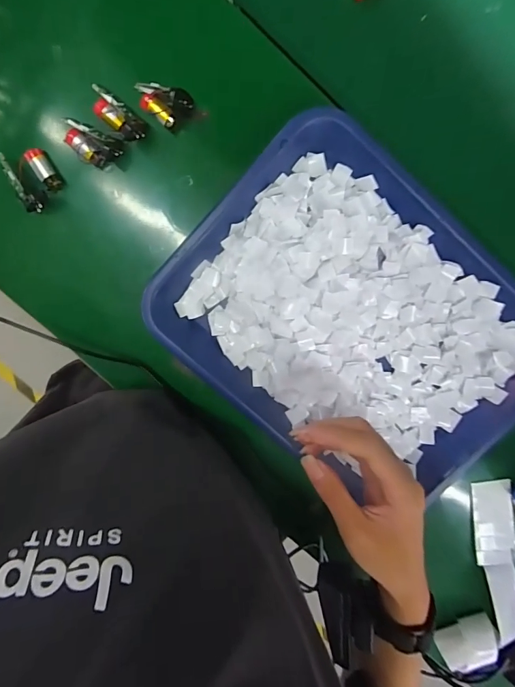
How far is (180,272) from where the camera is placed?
1.143 feet

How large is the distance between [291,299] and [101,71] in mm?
454

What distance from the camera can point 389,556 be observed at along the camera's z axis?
0.302 m

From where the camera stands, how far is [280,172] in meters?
0.338

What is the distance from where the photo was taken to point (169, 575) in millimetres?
200

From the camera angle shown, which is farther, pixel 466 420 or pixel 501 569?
pixel 501 569

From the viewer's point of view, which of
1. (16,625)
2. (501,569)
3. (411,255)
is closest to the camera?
(16,625)

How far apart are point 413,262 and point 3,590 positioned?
0.365 metres

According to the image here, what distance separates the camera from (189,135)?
2.021 ft

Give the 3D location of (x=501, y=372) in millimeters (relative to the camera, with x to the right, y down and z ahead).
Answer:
(232, 24, 402)

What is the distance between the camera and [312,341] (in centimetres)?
37.2

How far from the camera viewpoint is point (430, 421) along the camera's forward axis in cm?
41.9

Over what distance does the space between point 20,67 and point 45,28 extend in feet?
0.194

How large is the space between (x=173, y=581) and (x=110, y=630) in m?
0.036

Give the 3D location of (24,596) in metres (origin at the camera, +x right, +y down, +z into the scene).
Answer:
(-0.100, 0.106, 0.171)

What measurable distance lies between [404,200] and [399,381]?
0.173 metres

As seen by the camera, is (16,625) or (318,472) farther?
(318,472)

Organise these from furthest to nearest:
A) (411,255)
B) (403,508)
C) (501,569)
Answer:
(501,569) > (411,255) > (403,508)

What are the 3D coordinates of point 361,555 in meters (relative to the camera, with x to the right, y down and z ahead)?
(0.074, 0.151, 0.312)

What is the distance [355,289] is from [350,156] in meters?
0.119

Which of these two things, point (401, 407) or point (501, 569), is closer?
point (401, 407)

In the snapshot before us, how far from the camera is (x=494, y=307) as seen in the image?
1.250ft

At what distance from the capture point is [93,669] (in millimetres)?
155
